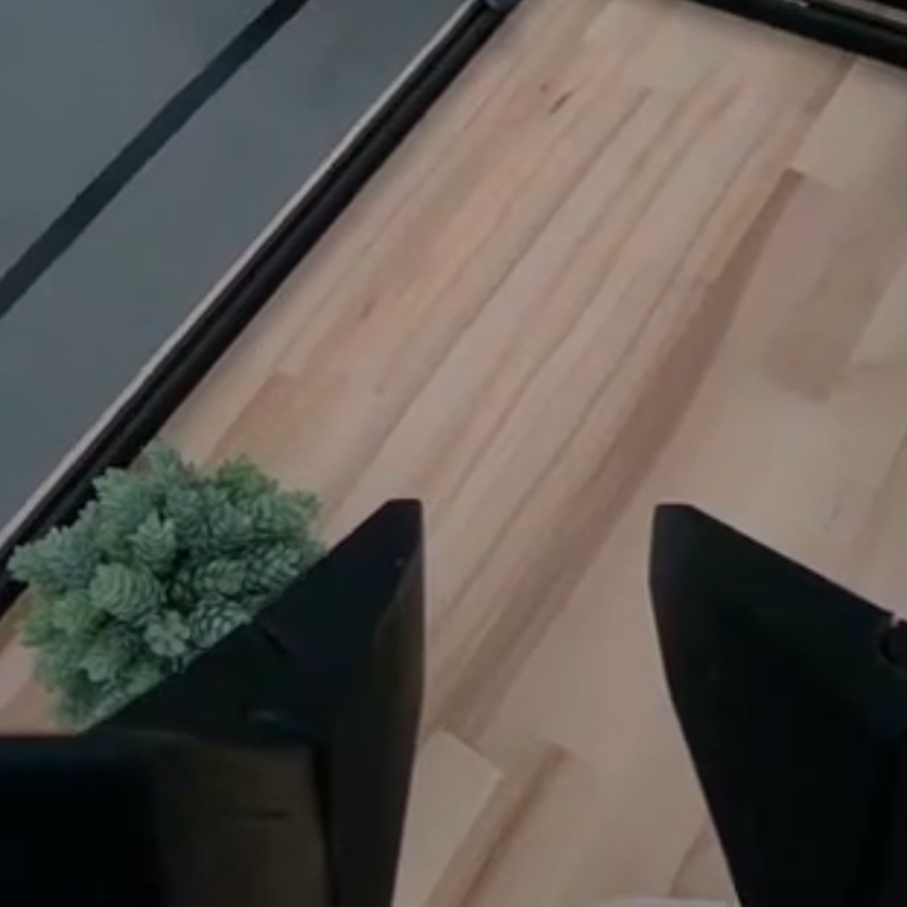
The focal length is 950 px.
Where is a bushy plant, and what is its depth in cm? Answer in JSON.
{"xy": [185, 546], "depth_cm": 42.7}
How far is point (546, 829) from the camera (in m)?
0.462
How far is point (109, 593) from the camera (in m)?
0.398
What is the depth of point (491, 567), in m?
0.530
